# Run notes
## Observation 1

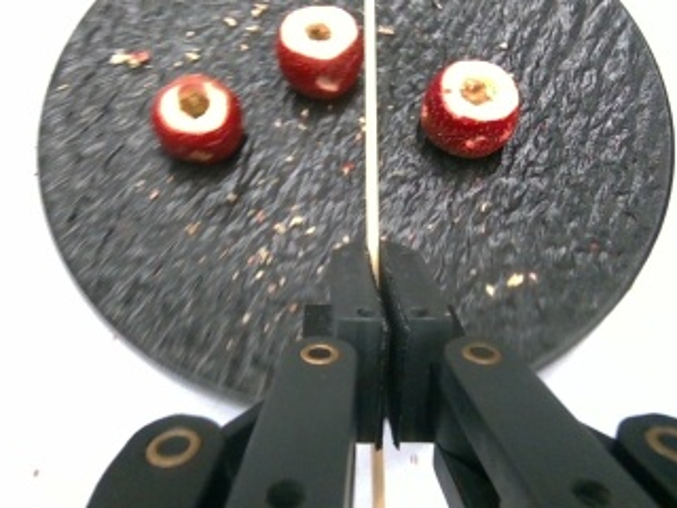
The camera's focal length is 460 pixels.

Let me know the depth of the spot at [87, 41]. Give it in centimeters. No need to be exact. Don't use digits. Sixteen centimetres
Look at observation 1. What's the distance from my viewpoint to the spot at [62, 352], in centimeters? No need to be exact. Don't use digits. Fifteen centimetres
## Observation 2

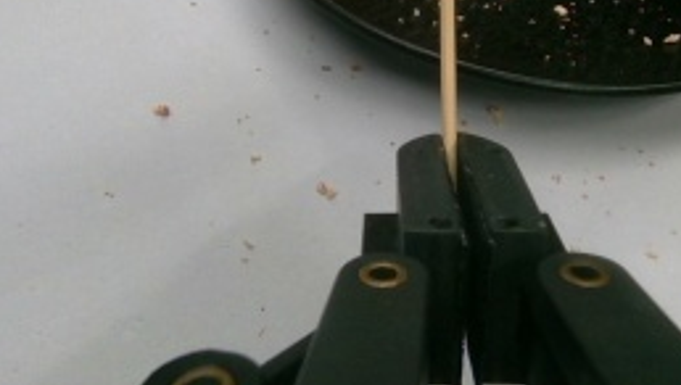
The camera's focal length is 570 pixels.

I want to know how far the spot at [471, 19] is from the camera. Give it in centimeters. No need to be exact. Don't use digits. Seventeen centimetres
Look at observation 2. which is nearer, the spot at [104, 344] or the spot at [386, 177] The spot at [104, 344]
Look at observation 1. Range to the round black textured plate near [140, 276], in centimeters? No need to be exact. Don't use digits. Fourteen centimetres
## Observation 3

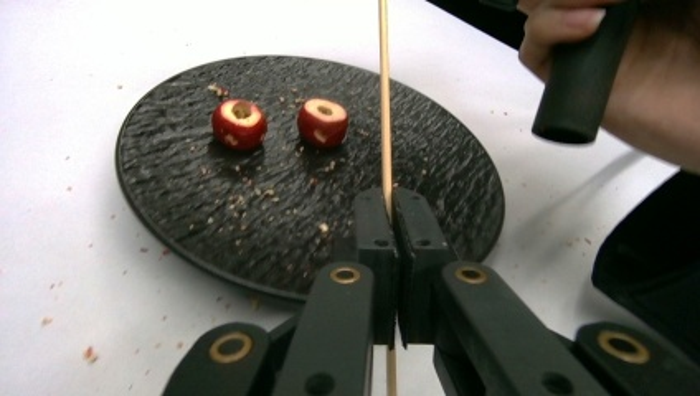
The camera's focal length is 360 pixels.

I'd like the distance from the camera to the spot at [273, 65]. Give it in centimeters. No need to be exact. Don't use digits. Twenty-six centimetres
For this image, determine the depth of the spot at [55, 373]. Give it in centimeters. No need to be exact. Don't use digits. Twelve centimetres
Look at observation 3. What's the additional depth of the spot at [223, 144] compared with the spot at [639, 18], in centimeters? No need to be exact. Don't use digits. Six centimetres
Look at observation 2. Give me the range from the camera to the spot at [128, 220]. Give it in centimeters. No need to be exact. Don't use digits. Fifteen centimetres
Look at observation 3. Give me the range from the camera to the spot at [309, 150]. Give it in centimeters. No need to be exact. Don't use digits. Twenty-two centimetres
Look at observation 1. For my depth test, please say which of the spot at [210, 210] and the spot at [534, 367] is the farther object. The spot at [210, 210]
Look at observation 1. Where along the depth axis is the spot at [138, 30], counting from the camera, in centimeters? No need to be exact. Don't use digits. Seventeen centimetres
